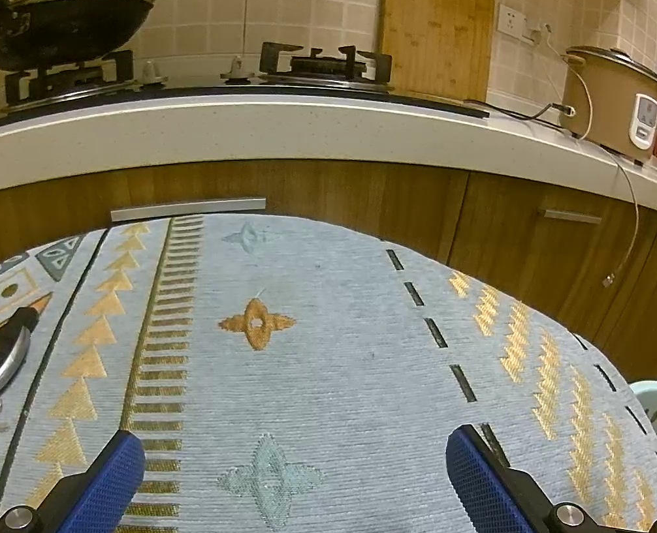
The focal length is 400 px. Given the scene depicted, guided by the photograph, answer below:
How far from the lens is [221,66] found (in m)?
0.782

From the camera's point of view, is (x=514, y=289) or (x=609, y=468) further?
(x=514, y=289)

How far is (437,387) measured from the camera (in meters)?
0.193

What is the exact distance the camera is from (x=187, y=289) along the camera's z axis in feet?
0.814

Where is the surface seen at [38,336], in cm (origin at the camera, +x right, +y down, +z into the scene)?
(-17.7, 3.7, 19.7)

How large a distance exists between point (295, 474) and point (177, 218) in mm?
256

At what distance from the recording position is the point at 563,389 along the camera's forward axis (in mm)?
200

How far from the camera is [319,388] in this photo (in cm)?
18.8

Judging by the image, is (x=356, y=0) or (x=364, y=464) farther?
(x=356, y=0)

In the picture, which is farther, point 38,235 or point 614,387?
point 38,235

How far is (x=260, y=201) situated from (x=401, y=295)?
0.546 ft

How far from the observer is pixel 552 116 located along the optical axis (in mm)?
932

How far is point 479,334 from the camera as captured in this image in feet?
0.765

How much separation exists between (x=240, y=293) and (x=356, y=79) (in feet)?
1.609

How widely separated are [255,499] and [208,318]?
0.386 ft

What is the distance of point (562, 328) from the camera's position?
0.859 feet

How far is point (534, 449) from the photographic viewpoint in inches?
6.33

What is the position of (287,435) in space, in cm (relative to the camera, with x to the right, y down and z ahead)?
(-1.7, 7.3, 16.2)

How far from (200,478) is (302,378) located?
72 mm

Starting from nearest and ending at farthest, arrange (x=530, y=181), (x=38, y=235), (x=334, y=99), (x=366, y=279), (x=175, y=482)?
(x=175, y=482)
(x=366, y=279)
(x=38, y=235)
(x=334, y=99)
(x=530, y=181)

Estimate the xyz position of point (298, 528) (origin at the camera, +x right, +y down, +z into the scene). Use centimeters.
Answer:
(-1.0, 9.6, 12.5)

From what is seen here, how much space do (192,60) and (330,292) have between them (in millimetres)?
746

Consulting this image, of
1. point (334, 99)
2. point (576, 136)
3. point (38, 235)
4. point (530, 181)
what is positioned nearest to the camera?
point (38, 235)
